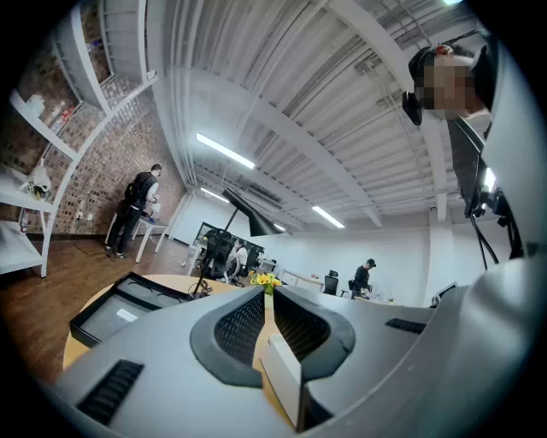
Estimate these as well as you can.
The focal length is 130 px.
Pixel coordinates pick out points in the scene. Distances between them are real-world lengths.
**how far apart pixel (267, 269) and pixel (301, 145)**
~461.6 cm

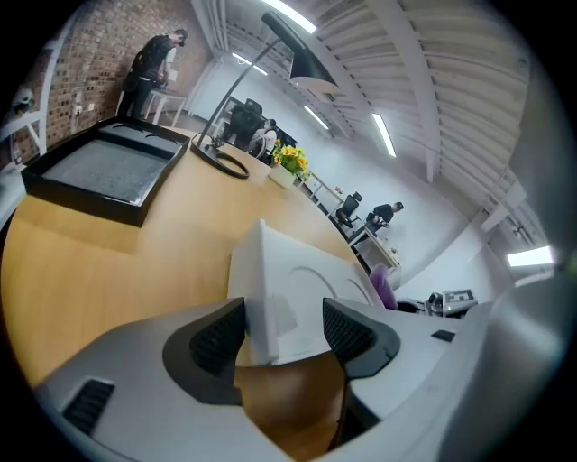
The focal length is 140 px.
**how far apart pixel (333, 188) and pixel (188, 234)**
~463.1 cm

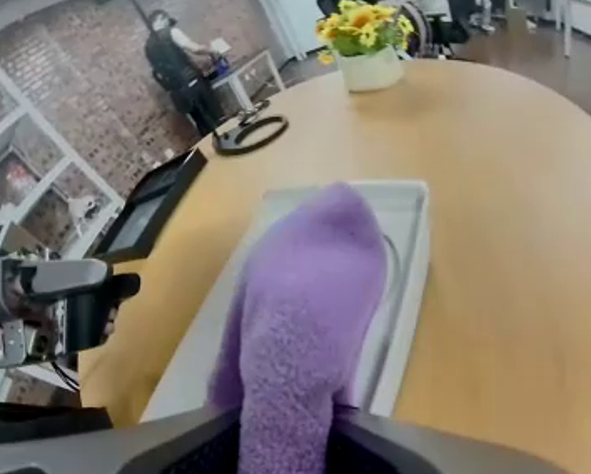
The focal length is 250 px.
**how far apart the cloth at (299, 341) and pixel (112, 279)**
~25.8 cm

